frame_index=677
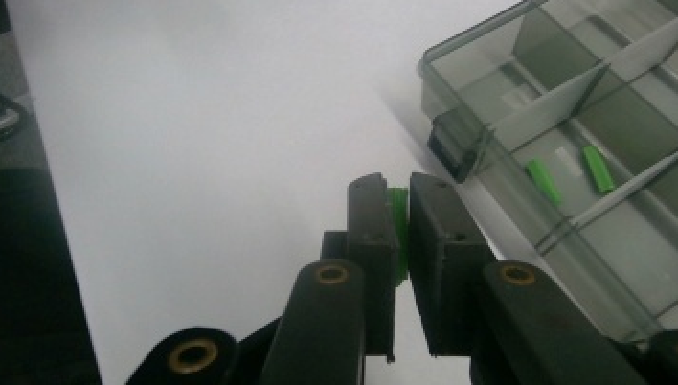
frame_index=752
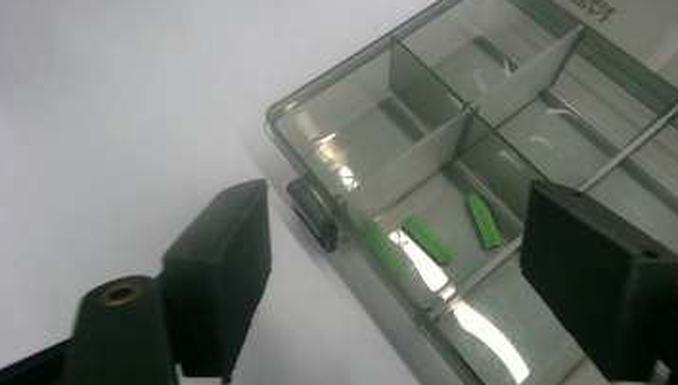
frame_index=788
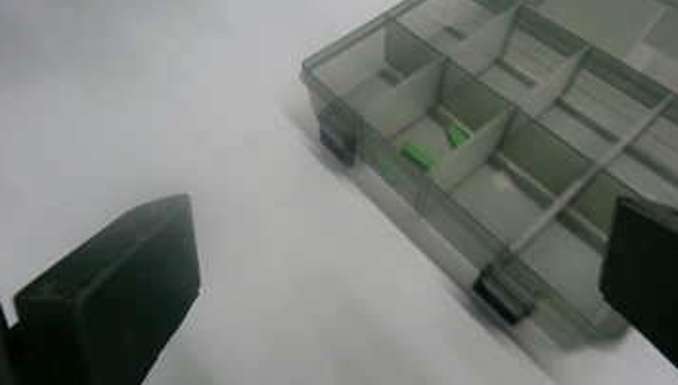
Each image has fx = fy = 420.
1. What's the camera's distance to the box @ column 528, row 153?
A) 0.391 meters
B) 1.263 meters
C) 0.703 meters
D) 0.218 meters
D
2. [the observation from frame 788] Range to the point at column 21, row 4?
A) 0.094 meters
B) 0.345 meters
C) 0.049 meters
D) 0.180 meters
B
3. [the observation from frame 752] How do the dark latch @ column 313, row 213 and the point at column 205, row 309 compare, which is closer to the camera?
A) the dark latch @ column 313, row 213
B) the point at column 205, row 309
B
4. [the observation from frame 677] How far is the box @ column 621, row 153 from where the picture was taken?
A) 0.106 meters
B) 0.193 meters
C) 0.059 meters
B
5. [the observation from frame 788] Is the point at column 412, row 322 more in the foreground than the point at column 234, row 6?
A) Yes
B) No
A
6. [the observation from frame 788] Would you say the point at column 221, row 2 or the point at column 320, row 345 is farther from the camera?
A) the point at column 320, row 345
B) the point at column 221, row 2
B
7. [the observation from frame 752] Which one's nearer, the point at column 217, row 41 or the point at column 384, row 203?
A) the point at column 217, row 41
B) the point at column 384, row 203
B
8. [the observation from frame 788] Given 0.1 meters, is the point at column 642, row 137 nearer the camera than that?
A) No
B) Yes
A
